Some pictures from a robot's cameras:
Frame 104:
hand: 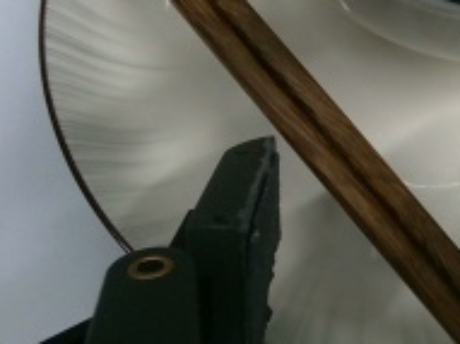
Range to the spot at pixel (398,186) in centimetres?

Approx. 9.1 centimetres.

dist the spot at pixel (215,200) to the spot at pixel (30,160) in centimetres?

Approx. 8.8 centimetres.

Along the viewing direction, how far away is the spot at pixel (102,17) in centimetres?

Approx. 13.5 centimetres.

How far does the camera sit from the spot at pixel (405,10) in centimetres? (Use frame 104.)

Approx. 9.1 centimetres.

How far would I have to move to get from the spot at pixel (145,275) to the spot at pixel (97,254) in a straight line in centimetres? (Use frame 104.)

Approx. 7.6 centimetres.

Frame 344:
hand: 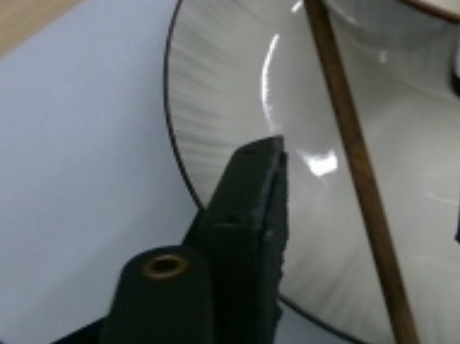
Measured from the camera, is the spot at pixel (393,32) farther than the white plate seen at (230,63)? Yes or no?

No.

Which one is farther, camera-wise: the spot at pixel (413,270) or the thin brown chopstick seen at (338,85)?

The thin brown chopstick seen at (338,85).

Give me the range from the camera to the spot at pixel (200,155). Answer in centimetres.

Approx. 15.4 centimetres.

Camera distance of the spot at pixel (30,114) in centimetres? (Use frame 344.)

Approx. 20.2 centimetres.

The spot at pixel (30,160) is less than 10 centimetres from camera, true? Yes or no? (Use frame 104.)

No.

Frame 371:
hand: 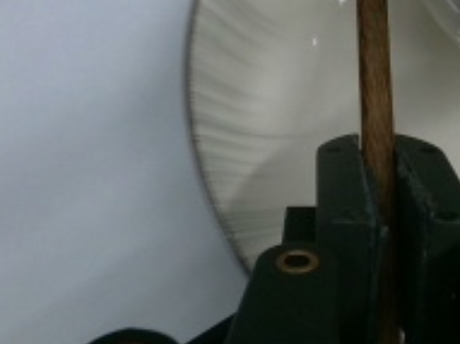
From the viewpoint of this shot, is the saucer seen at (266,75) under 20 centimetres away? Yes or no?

Yes.

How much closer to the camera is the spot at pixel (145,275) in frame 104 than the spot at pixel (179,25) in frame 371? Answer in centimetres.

9.4 centimetres.

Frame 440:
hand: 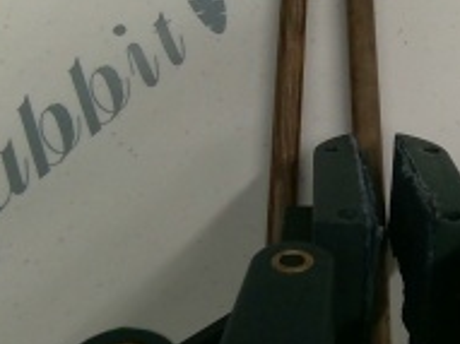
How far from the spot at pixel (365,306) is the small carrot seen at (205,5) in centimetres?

Approx. 8.7 centimetres.

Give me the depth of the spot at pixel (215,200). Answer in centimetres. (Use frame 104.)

Approx. 7.8 centimetres.

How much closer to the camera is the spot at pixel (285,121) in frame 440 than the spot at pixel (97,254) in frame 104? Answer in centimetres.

2.1 centimetres.

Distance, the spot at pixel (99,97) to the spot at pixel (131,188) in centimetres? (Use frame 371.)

Approx. 3.0 centimetres.

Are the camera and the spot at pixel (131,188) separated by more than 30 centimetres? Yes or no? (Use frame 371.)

No.

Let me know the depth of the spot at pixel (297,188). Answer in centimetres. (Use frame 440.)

Approx. 11.4 centimetres.

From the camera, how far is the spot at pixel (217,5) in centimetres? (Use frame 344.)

Approx. 17.3 centimetres.

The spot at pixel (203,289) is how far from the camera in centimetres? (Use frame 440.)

Approx. 11.2 centimetres.

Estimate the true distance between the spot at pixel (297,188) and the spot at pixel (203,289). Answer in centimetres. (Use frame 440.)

Approx. 2.9 centimetres.

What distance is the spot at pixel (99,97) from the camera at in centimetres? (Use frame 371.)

Approx. 15.9 centimetres.

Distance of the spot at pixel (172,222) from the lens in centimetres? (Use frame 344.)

Approx. 17.7 centimetres.

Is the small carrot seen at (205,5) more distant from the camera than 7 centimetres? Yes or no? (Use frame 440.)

Yes.

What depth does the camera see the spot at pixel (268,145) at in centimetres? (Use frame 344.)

Approx. 10.1 centimetres.

